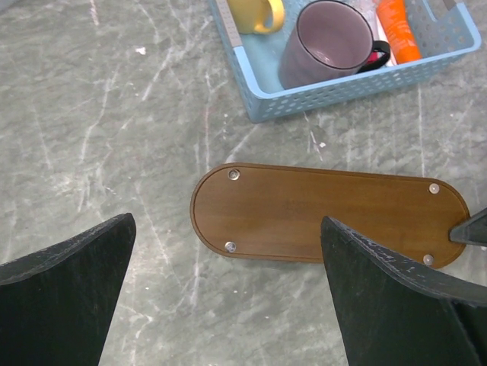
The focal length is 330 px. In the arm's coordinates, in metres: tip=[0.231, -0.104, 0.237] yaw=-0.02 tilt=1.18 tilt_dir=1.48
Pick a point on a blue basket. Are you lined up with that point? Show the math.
Blue basket: pixel (447, 37)
Where the gripper would land, going straight down: (202, 257)
Offset right in the image ≈ 0.299 m
Offset up in the image ≈ 0.275 m
Image right, in the arm's axes = (cos(yaw), sin(yaw)) = (cos(-0.02), sin(-0.02)) = (1.000, -0.020)
Image up, in the arm's axes = (-sin(yaw), cos(yaw)) = (0.020, 1.000)
Move = offset right × image right + offset up × image up = 0.299 × (1.000, -0.020) + 0.275 × (0.020, 1.000) = (0.304, 0.269) m
New position = tip + move = (0.231, -0.104) + (0.304, 0.269) = (0.535, 0.165) m
Length of the move = √(0.304² + 0.269²) = 0.406 m
Lined up (within 0.02 m)? 0.406 ≥ 0.02, so no
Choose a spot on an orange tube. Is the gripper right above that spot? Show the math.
Orange tube: pixel (396, 18)
Where the gripper would land, going straight down: (202, 257)
Offset right in the image ≈ 0.249 m
Offset up in the image ≈ 0.320 m
Image right, in the arm's axes = (cos(yaw), sin(yaw)) = (cos(-0.02), sin(-0.02)) = (1.000, -0.020)
Image up, in the arm's axes = (-sin(yaw), cos(yaw)) = (0.020, 1.000)
Move = offset right × image right + offset up × image up = 0.249 × (1.000, -0.020) + 0.320 × (0.020, 1.000) = (0.255, 0.315) m
New position = tip + move = (0.231, -0.104) + (0.255, 0.315) = (0.486, 0.211) m
Length of the move = √(0.255² + 0.315²) = 0.405 m
Lined up (within 0.02 m)? 0.405 ≥ 0.02, so no
